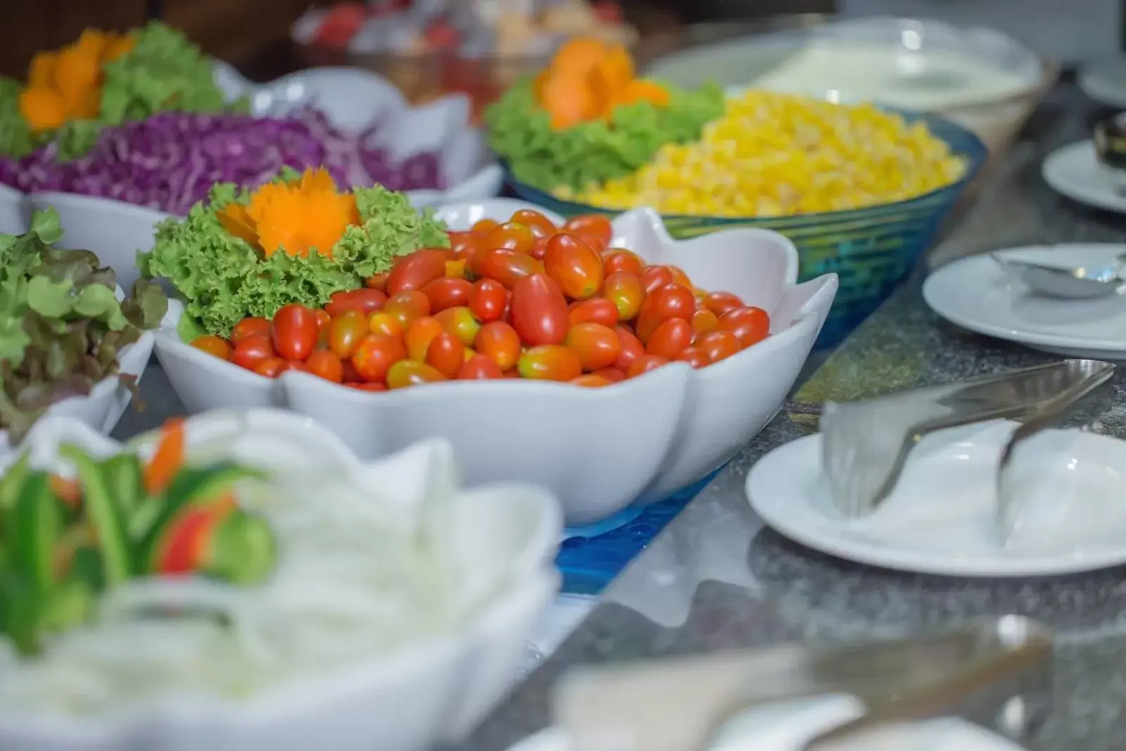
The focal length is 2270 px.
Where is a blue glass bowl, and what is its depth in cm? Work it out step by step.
Location: (840, 236)
Edges: (523, 198), (938, 225)
Apparent span = sqrt((938 - 523)**2 + (225 - 198)**2) = 416 px
True span ~ 24.0 cm
Distance from the camera = focal length * true span / apparent span = 2270 * 24.0 / 416 = 131.0 cm
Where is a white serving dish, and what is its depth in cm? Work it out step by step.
Location: (568, 418)
Edges: (191, 407), (804, 356)
Apparent span = sqrt((804 - 191)**2 + (407 - 356)**2) = 615 px
True span ~ 28.0 cm
Distance from the camera = focal length * true span / apparent span = 2270 * 28.0 / 615 = 103.3 cm
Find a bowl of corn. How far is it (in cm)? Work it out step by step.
Location: (803, 188)
Edges: (509, 178), (958, 195)
Apparent span = sqrt((958 - 509)**2 + (195 - 178)**2) = 449 px
True span ~ 26.8 cm
Distance from the camera = focal length * true span / apparent span = 2270 * 26.8 / 449 = 135.5 cm
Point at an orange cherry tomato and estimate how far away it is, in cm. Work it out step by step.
Location: (540, 311)
Edges: (529, 276), (549, 343)
Apparent span = sqrt((549 - 529)**2 + (343 - 276)**2) = 70 px
True span ~ 3.3 cm
Distance from the camera = focal length * true span / apparent span = 2270 * 3.3 / 70 = 107.0 cm
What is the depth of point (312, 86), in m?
1.668
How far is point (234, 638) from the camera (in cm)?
80.6
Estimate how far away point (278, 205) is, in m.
1.148
